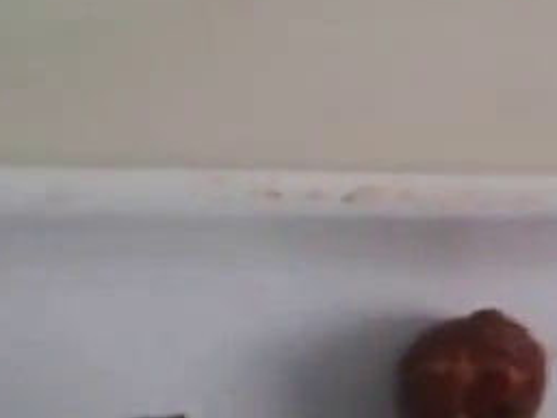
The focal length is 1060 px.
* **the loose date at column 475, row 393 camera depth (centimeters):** 16.0
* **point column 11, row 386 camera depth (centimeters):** 16.9
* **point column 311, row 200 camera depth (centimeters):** 16.9
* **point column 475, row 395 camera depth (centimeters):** 16.0
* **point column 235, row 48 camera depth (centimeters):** 17.3
